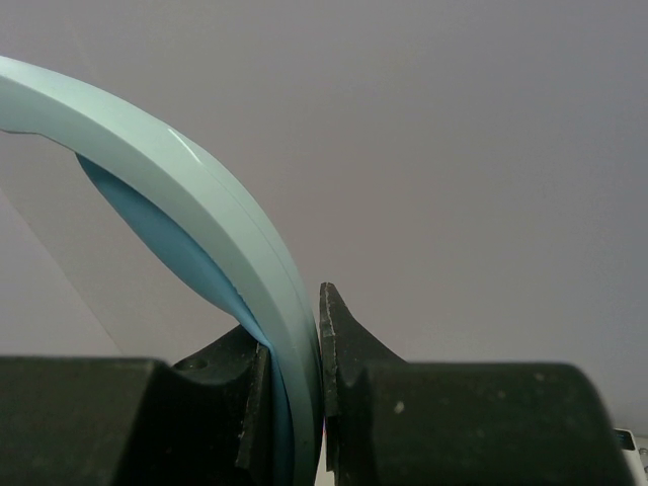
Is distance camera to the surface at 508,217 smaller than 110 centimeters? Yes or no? Yes.
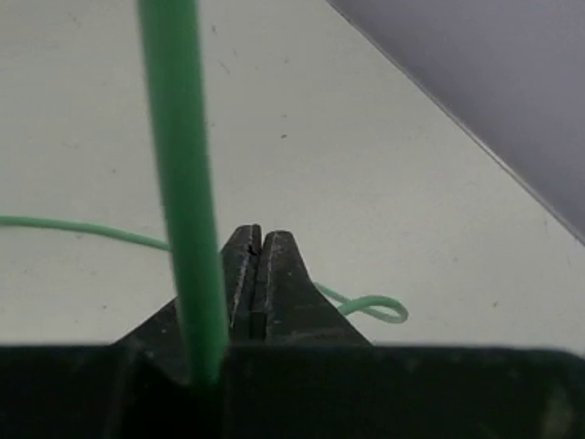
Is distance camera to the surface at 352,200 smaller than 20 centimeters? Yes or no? No.
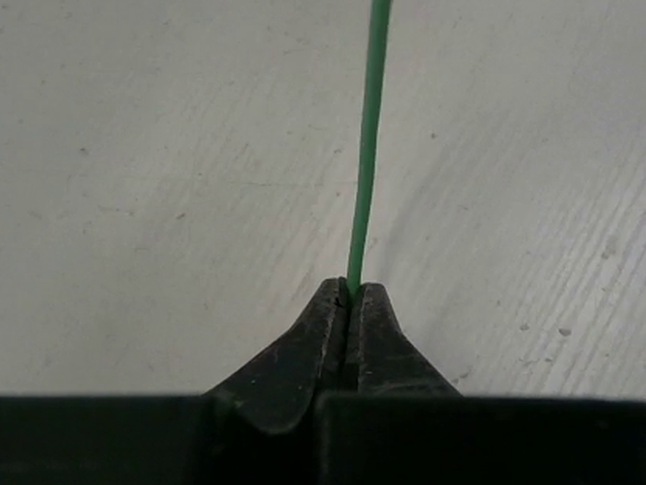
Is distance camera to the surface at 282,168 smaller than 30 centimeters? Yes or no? Yes.
